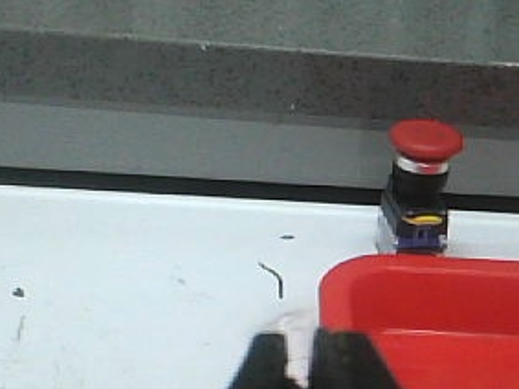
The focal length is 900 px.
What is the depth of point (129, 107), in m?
0.520
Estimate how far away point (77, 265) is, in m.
0.462
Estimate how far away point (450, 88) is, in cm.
51.8
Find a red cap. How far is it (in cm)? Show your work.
Position in the image: (420, 140)
Endpoints: (391, 141), (463, 141)
Apparent span = 463 − 391 = 72 px
True span ≈ 3.6 cm
Depth = focal length × true span ÷ apparent span = 900 × 3.6 ÷ 72 = 45.0 cm
